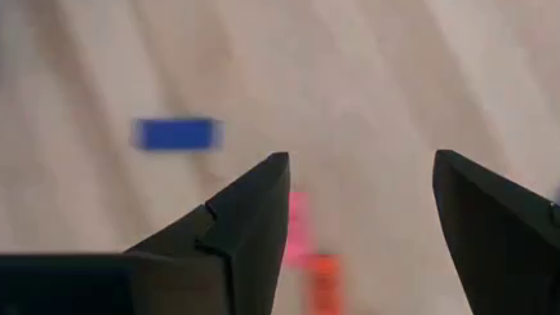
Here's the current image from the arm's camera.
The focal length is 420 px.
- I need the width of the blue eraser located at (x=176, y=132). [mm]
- Around 21 millimetres across.
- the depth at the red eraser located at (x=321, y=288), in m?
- 0.270 metres or so.
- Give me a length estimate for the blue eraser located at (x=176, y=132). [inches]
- Somewhere around 2.3 inches.
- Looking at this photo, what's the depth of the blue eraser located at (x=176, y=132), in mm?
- Somewhere near 277 millimetres.
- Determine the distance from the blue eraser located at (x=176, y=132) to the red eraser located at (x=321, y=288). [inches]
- It's about 5.5 inches.
